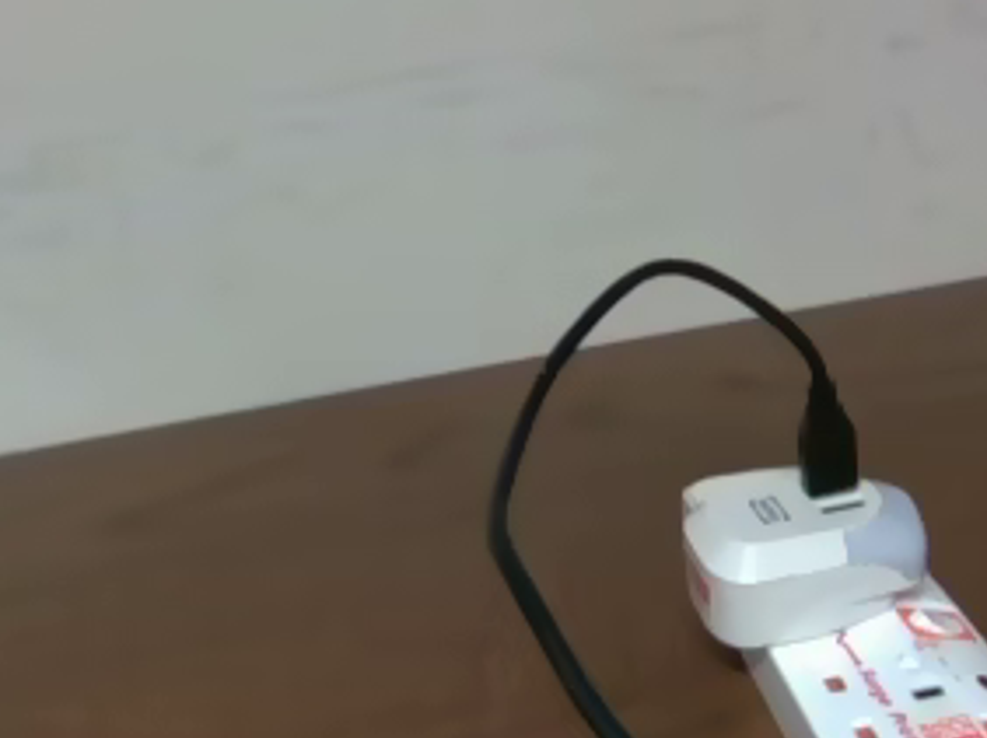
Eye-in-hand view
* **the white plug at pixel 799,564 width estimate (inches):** 2.7
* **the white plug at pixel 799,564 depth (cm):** 33.0
